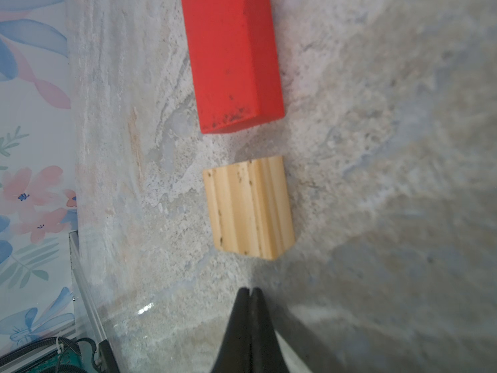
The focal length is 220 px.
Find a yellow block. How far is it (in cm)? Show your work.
Pixel: (247, 195)
Edges: (241, 162), (257, 256)
Apparent span = √((257 − 241)² + (256 − 162)²) = 95 px
Real span ≈ 2.9 cm
Distance = focal length × real span ÷ apparent span = 220 × 2.9 ÷ 95 = 6.7 cm
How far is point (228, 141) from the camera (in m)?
0.10
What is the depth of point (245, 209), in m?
0.07
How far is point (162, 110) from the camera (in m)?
0.13
